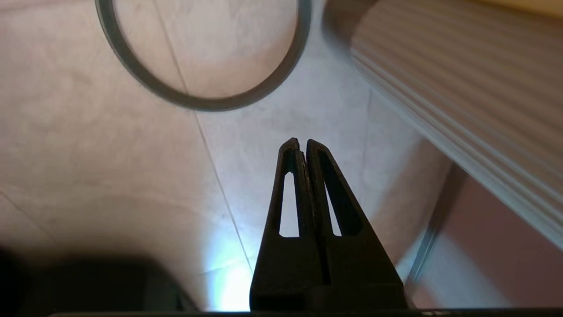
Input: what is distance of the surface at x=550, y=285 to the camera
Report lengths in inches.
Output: 22.8
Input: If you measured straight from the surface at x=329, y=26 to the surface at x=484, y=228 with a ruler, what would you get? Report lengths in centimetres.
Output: 62.9
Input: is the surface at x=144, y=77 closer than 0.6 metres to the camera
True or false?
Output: True
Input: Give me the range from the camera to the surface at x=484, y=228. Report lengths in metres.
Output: 0.685
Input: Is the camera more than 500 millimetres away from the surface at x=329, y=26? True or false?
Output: False
